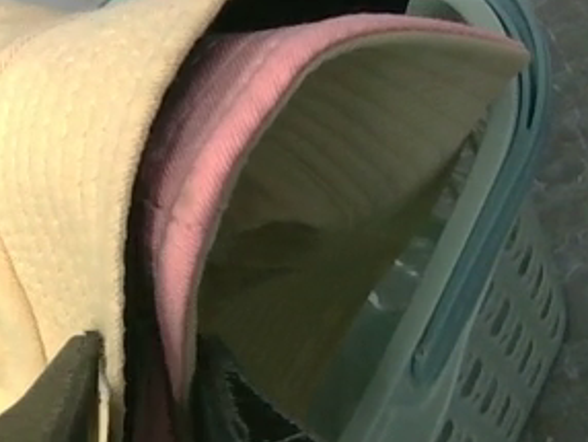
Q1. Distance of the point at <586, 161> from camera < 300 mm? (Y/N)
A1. N

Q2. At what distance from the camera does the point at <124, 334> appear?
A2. around 129 mm

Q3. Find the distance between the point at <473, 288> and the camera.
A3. around 217 mm

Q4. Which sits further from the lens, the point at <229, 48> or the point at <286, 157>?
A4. the point at <286, 157>

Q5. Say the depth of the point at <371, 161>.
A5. around 198 mm

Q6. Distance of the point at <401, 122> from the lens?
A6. around 188 mm

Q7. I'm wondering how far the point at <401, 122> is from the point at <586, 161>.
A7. around 230 mm

